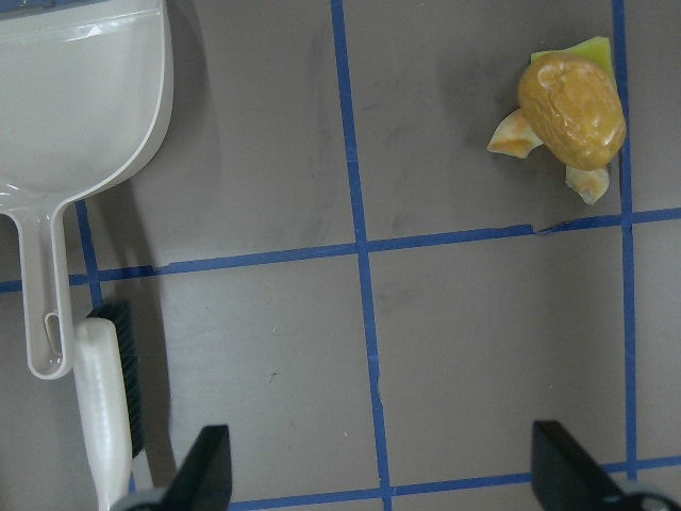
Q: I need the length of the handle at x=48, y=318. Give it in cm. A rough figure will do.
A: 13 cm
Q: In this picture, how far from the camera is the handle at x=48, y=318 (cm)? A rough figure will do.
A: 37 cm
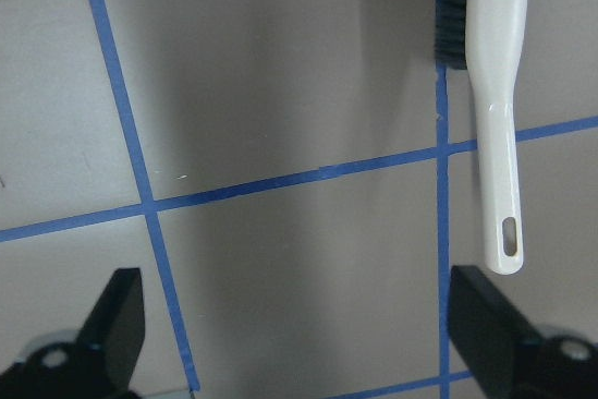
Q: In this picture, how far from the camera is the handle at x=502, y=224 (cm)? A rough figure will do.
A: 35 cm
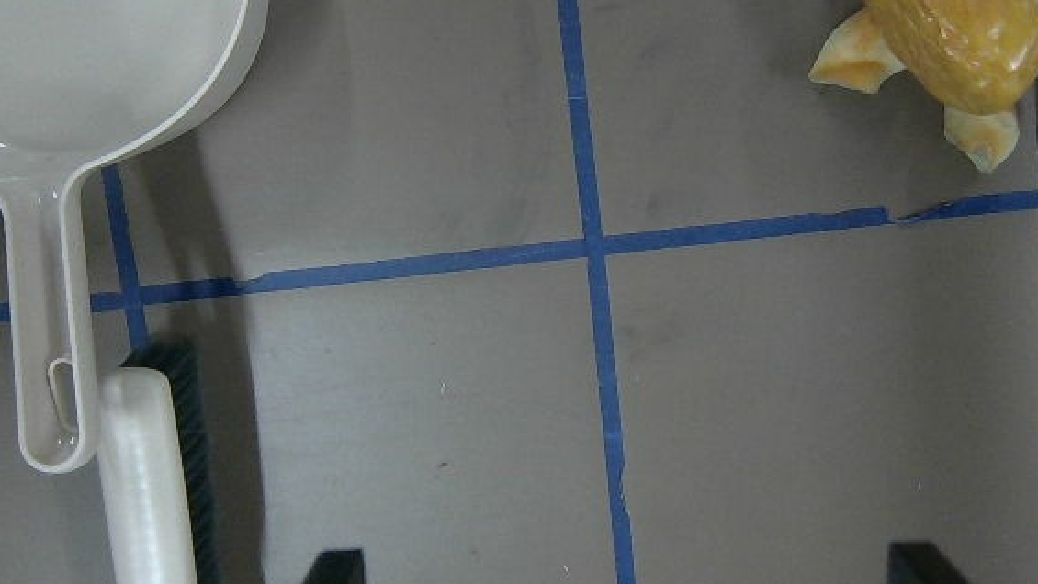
Q: In this picture, how far from the camera is the handle at x=56, y=384 (cm)? A rough figure will do.
A: 37 cm
